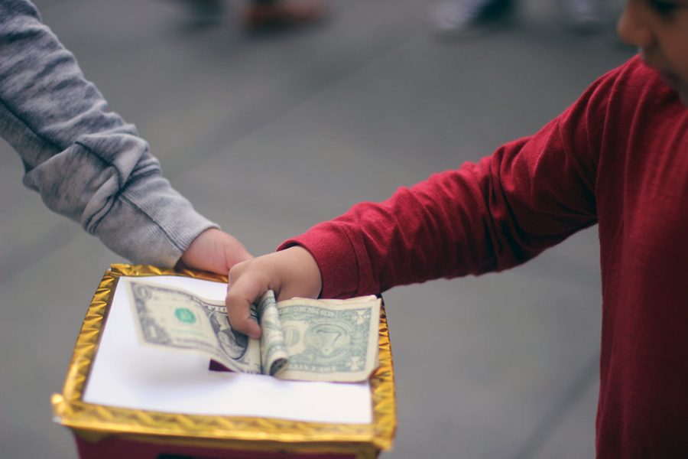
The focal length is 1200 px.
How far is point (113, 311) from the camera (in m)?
0.74
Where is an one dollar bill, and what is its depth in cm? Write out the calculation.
Position in the image: (280, 328)
Endpoints: (134, 314), (377, 346)
Apparent size = sqrt((377 - 134)^2 + (346 - 314)^2) = 245 px
Real size: about 15.0 cm
Depth = focal length * real size / apparent size = 1200 * 15.0 / 245 = 73.5 cm
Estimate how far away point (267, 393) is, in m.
0.70
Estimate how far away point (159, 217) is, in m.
0.83
